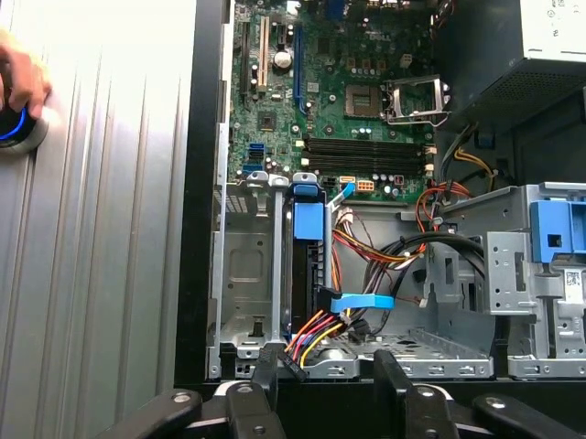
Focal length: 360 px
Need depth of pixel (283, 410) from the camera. ~8.9 inches
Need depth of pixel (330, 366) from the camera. ~9.4 inches
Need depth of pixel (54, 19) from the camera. ~16.9 inches
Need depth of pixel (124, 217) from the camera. ~16.0 inches
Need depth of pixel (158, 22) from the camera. ~17.3 inches
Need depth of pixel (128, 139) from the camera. ~16.4 inches
